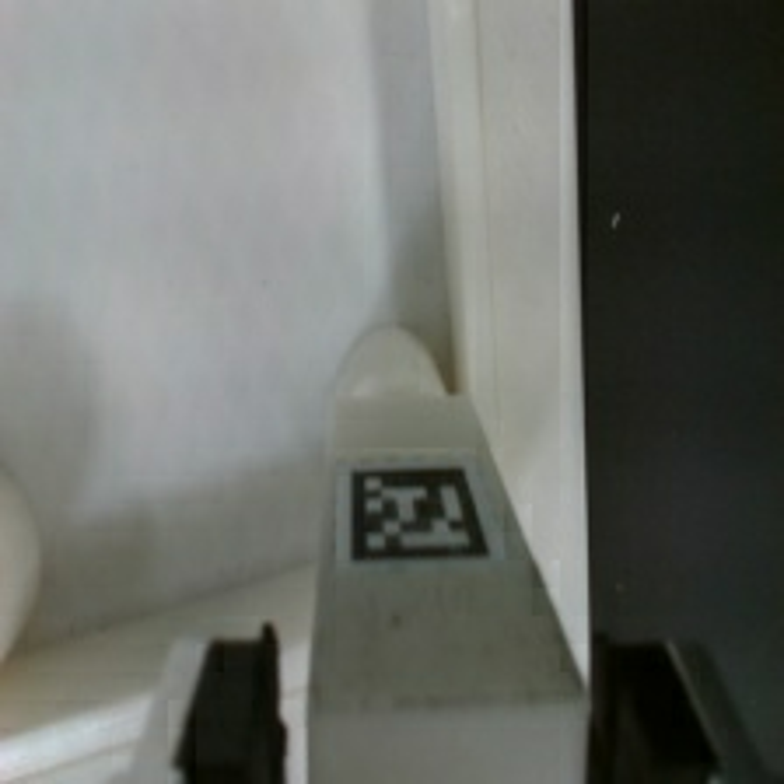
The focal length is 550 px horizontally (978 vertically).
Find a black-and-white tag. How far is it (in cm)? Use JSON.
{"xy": [421, 516], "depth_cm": 8.9}
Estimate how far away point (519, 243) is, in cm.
12.5
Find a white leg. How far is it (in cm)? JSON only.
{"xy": [428, 649], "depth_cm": 6.8}
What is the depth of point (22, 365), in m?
0.14
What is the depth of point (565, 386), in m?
0.13
